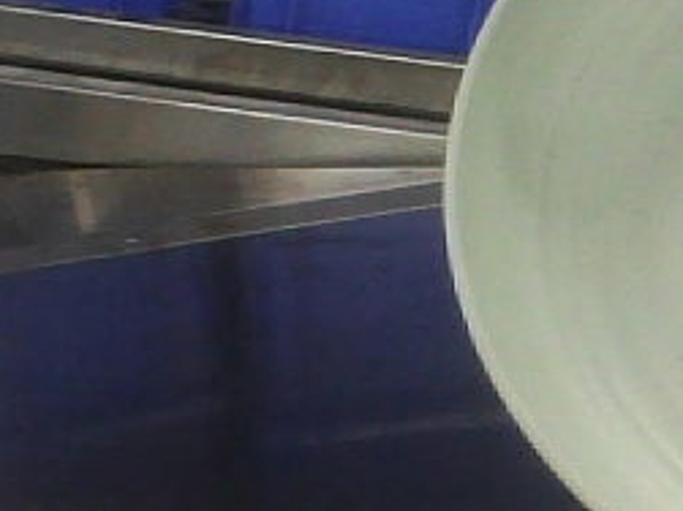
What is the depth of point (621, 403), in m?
0.27
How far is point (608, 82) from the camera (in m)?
0.30
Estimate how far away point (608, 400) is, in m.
0.27
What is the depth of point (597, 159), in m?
0.30
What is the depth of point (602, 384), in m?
0.27
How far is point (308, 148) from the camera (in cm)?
68.8
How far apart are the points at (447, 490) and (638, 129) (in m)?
0.13
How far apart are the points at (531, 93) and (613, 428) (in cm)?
8.2
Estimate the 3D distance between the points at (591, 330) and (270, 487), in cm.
14.1
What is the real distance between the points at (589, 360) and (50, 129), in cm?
45.7
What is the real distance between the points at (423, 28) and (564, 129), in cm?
45.7
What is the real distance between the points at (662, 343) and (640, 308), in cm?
0.9
